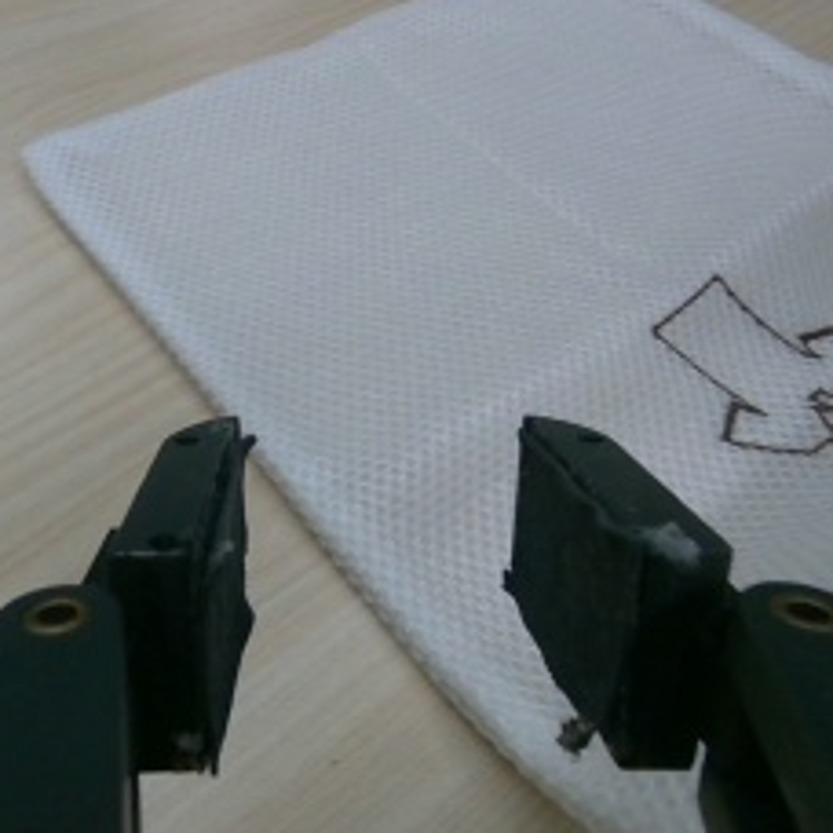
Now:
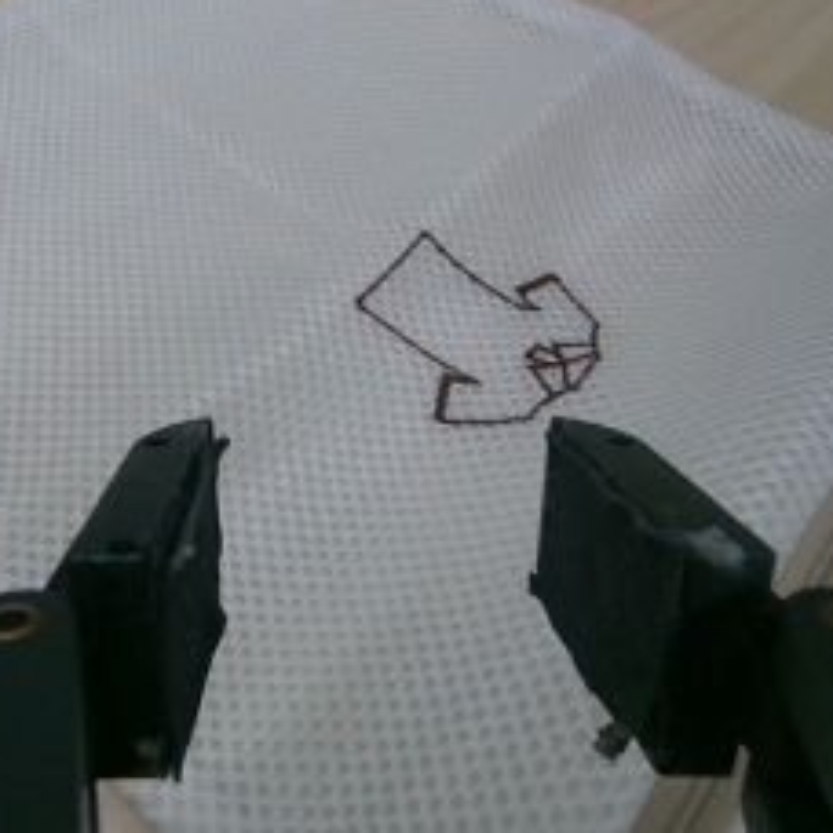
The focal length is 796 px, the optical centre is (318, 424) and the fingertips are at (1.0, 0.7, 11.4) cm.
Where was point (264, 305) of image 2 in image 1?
[569, 321]
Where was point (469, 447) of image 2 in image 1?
[756, 469]
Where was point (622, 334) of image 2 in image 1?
out of view
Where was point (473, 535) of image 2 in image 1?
[760, 541]
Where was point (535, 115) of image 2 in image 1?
[818, 182]
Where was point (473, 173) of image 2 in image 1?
[763, 227]
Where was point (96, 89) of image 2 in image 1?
[415, 116]
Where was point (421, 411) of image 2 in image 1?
[711, 430]
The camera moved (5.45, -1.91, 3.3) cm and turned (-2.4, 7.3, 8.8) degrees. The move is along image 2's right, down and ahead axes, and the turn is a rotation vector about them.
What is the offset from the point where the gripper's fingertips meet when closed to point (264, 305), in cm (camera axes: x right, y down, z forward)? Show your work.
Match in image 1: (569, 321)
Lens distortion: small
With the camera's turn undone = (569, 321) rotated by (2.4, -7.3, -8.8) degrees = (442, 262)
Parallax in x = 442 - 264 = 178 px
Pixels from centre = 442 - 318 = 124 px
Depth = (focal length × move right - pixels from centre × move ahead) / parallax = (796 × 5.45 - 124 × 3.3) / 178 = (4338.2 - 409.2) / 178 = 3929 / 178 = 22.1 cm
Right of the camera = (x - centre x) × depth / focal length = (264 - 318) × 22.1 / 796 = -1.5 cm
Down from the camera = (y - centre y) × depth / focal length = (305 - 424) × 22.1 / 796 = -3.3 cm
Offset = (right, down, depth) - fingertips = (-1.5, -3.3, 22.1) - (1.0, 0.7, 11.4) = (-2.5, -4.0, 10.7) cm
Between the fingers? no
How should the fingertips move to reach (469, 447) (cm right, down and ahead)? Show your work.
Match in image 1: (756, 469)
Lens distortion: small
With the camera's turn undone = (756, 469) rotated by (2.4, -7.3, -8.8) degrees = (631, 378)
Parallax in x = 631 - 469 = 162 px
Pixels from centre = 631 - 318 = 313 px
Depth = (focal length × move right - pixels from centre × move ahead) / parallax = (796 × 5.45 - 313 × 3.3) / 162 = (4338.2 - 1032.9) / 162 = 3305.3 / 162 = 20.4 cm
Right of the camera = (x - centre x) × depth / focal length = (469 - 318) × 20.4 / 796 = 3.9 cm
Down from the camera = (y - centre y) × depth / focal length = (447 - 424) × 20.4 / 796 = 0.6 cm
Offset = (right, down, depth) - fingertips = (3.9, 0.6, 20.4) - (1.0, 0.7, 11.4) = (2.9, -0.1, 9.0) cm
Between the fingers? no
